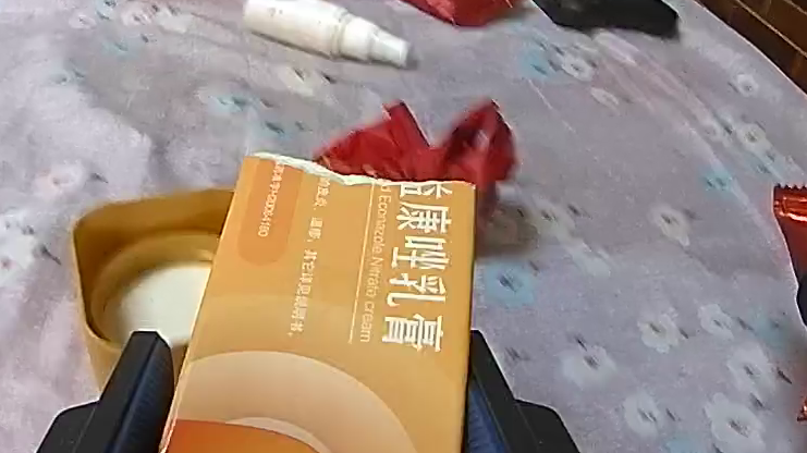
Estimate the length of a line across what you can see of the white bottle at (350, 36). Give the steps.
Physical size ≈ 9.9 cm
Opposite edges: (246, 2), (409, 56)
Apparent size = sqrt((409 - 246)^2 + (56 - 2)^2) = 172 px
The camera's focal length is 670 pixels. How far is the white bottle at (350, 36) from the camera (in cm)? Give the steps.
Depth = focal length * physical size / apparent size = 670 * 9.9 / 172 = 38.6 cm
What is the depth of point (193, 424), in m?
0.10
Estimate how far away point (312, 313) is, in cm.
10.9
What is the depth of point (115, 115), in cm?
30.4
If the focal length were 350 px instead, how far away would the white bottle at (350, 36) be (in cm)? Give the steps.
Depth = focal length * physical size / apparent size = 350 * 9.9 / 172 = 20.1 cm
